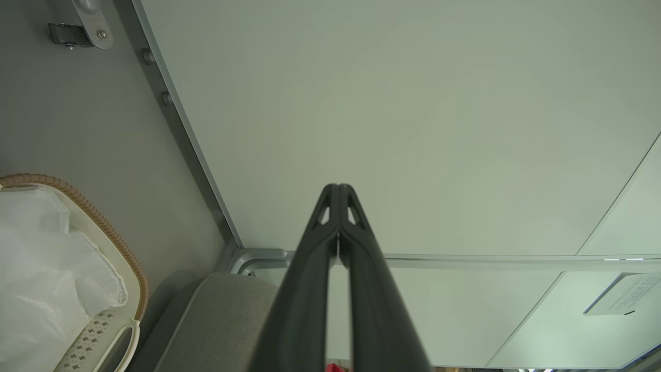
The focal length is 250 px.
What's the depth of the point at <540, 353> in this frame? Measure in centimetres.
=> 125 cm
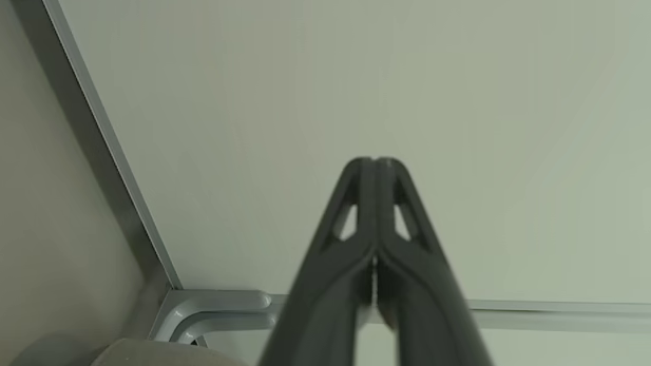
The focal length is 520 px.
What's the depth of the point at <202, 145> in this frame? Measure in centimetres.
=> 74 cm
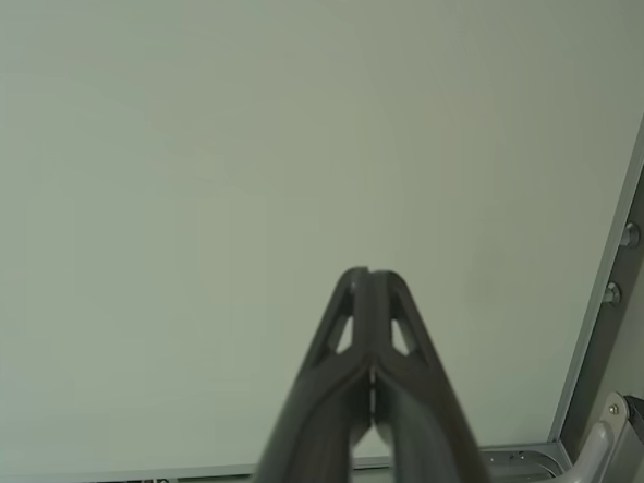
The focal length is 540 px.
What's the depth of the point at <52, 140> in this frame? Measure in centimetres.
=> 63 cm
